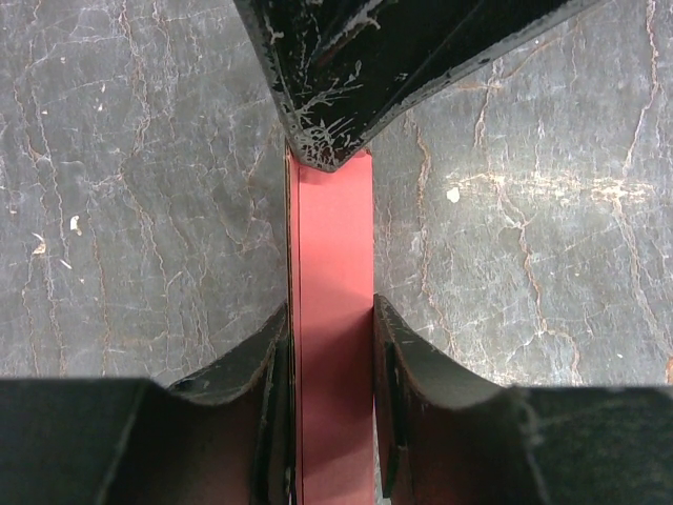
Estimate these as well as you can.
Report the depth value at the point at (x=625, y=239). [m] approximately 0.194 m
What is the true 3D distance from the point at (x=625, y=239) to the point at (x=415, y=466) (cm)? approximately 17.8 cm
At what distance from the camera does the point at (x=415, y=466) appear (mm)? approximately 71 mm
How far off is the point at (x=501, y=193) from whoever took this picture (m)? approximately 0.200 m
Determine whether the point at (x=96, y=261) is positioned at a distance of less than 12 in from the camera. yes
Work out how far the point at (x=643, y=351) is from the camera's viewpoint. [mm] approximately 194 mm
